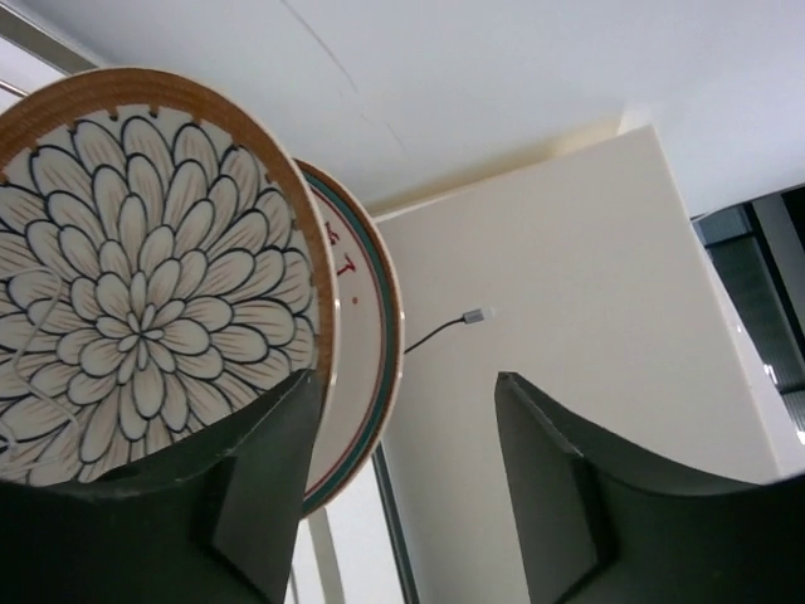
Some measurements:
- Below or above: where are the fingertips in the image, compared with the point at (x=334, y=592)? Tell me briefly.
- The fingertips appear above the point at (x=334, y=592) in the image.
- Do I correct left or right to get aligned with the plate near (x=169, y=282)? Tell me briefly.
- Left, that's it.
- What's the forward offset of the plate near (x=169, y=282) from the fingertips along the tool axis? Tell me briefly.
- Around 6.0 centimetres to go.
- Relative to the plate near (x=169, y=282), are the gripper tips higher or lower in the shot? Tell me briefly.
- The gripper tips are lower in the shot.
